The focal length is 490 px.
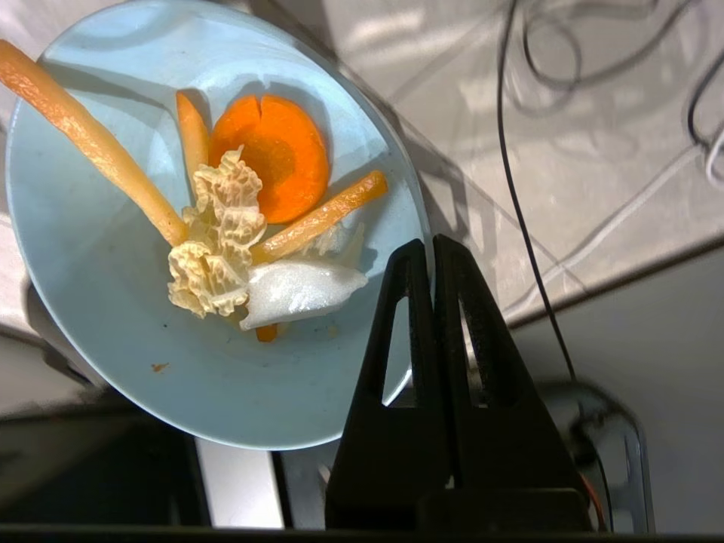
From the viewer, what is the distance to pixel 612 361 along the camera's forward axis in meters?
0.773

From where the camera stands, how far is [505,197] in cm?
69.8

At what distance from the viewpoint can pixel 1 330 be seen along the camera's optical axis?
1026 mm

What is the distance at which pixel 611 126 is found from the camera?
59.2cm

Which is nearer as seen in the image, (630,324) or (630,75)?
(630,75)

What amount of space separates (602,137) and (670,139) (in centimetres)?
8.9

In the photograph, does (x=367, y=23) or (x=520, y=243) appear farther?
(x=520, y=243)

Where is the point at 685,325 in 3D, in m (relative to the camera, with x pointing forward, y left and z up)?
(0.729, -0.514, -0.086)

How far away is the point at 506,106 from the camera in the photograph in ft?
1.900

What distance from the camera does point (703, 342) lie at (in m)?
0.697

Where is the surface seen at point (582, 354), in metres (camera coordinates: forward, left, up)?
(0.835, -0.395, -0.149)

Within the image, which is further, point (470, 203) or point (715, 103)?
point (470, 203)

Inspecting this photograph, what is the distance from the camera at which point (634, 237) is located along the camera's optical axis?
0.760 m

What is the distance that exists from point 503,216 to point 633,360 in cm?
31.4

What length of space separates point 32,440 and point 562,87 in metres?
0.609

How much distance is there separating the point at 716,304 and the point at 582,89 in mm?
417

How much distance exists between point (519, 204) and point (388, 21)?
335 mm

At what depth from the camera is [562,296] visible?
90.6cm

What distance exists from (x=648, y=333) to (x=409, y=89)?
558mm

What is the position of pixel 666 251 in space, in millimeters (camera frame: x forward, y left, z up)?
(780, -515, 34)

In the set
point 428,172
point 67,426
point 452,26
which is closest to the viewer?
point 67,426

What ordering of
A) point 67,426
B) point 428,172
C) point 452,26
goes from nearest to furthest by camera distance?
1. point 67,426
2. point 452,26
3. point 428,172

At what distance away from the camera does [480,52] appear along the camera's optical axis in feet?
1.727
